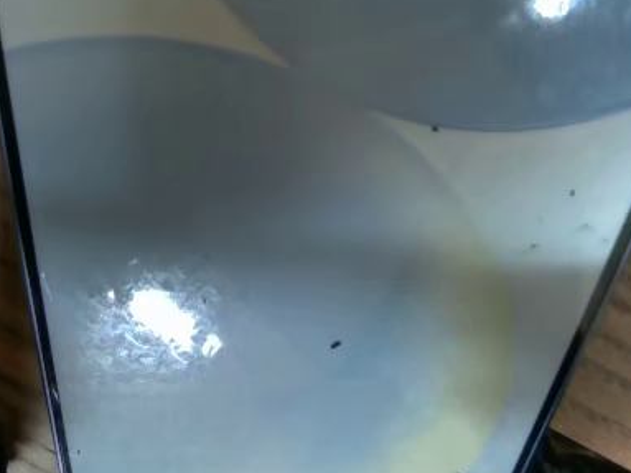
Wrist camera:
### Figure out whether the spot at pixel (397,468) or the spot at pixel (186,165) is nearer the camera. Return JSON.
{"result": "spot at pixel (186,165)"}

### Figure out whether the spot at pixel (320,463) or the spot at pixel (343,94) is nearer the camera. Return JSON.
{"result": "spot at pixel (343,94)"}

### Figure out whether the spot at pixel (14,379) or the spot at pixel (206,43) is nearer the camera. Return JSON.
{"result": "spot at pixel (206,43)"}

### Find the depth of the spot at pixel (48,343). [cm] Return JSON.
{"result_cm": 8.3}

